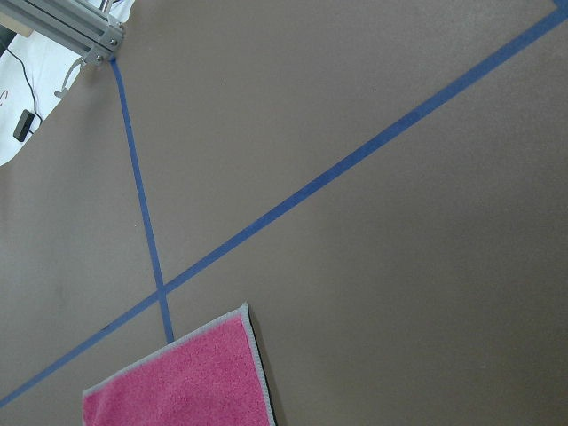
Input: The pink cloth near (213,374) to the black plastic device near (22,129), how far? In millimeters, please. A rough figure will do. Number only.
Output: 909
